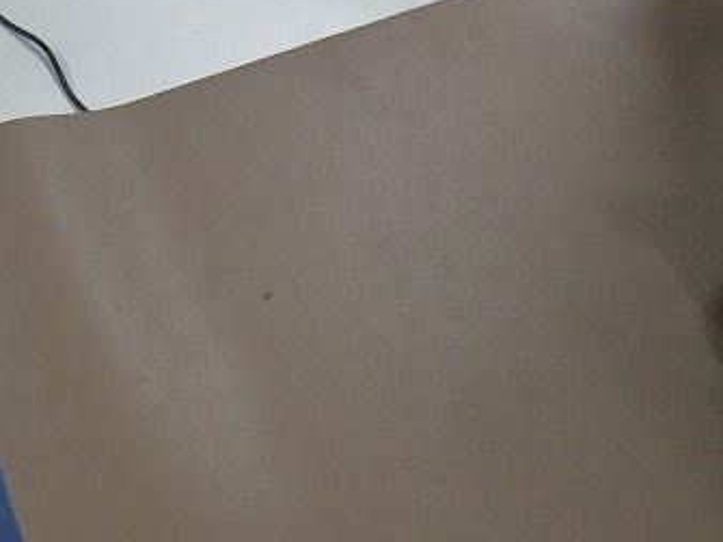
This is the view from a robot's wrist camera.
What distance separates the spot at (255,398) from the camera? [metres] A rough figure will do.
~0.36 meters
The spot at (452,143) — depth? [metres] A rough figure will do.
~0.44 meters
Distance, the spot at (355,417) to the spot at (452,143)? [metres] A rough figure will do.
~0.14 meters
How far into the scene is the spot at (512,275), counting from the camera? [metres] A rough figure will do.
~0.40 meters
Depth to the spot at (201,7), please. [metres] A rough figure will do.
~0.63 meters
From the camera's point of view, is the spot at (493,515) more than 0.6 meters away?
no
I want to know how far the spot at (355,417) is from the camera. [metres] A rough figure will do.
~0.36 meters
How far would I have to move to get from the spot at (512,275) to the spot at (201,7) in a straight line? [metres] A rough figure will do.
~0.33 meters
